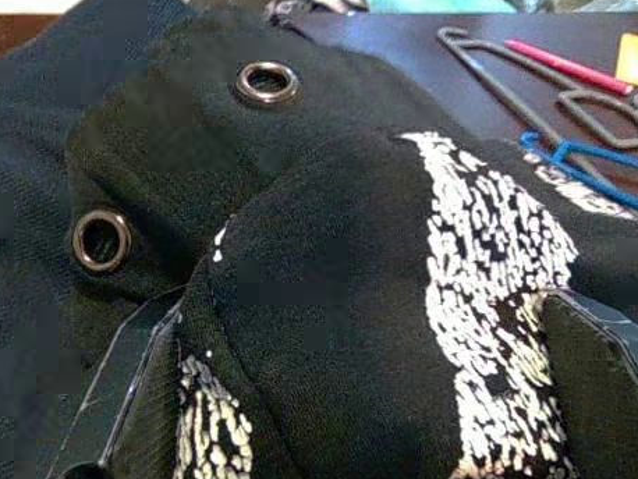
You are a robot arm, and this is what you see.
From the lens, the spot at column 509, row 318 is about eleven centimetres away.
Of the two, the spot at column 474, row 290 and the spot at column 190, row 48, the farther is the spot at column 190, row 48.
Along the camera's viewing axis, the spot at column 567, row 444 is ten centimetres out.
